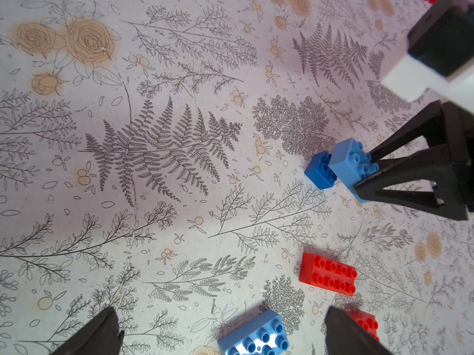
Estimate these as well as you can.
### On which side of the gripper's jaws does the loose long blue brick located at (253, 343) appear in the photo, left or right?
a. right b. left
a.

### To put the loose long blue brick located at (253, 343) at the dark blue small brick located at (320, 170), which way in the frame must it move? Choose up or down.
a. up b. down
a.

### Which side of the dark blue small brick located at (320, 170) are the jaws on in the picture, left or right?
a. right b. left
b.

